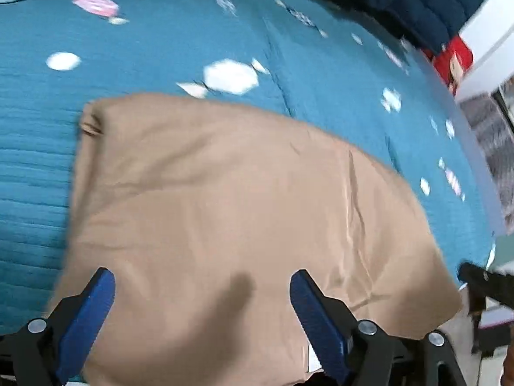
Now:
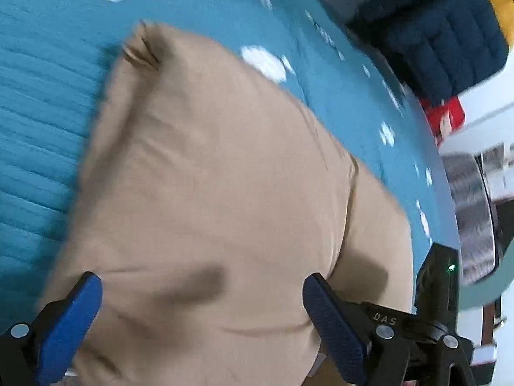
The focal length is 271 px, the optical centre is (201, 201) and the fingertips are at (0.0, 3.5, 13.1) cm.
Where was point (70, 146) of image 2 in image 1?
[58, 217]
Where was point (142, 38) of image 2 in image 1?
[92, 115]
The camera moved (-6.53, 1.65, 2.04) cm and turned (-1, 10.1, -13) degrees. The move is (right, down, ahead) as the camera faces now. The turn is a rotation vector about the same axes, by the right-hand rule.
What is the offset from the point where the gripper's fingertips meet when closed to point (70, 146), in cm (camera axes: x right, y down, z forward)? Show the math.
In image 1: (58, 217)
Lens distortion: too large to triangulate
Estimated depth ≈ 16.4 cm
Right of the camera ≈ -8.8 cm
Down from the camera ≈ -3.7 cm
Offset = (right, down, depth) - fingertips = (-8.8, -3.7, 16.4) - (0.0, 3.5, 13.1) = (-8.8, -7.2, 3.3) cm
Would the fingertips close on that exact spot? no
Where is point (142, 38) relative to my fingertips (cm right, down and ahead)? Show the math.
In image 1: (92, 115)
Lens distortion: large, but it has little effect on this depth
Without the rotation = (92, 115) rotated by (1, -10.1, 13) degrees = (57, 72)
Parallax in x = 57 - 142 = -85 px
Pixels from centre = 57 - 201 = -144 px
Depth = (focal length × move right - pixels from centre × move ahead) / parallax = (271 × (-6.53) - (-144) × 2.04) / (-85) = (-1769.63 - (-293.76)) / (-85) = -1475.87 / (-85) = 17.4 cm
Right of the camera ≈ -4.4 cm
Down from the camera ≈ -12.3 cm
Offset = (right, down, depth) - fingertips = (-4.4, -12.3, 17.4) - (0.0, 3.5, 13.1) = (-4.4, -15.8, 4.3) cm
Would the fingertips close on that exact spot? no
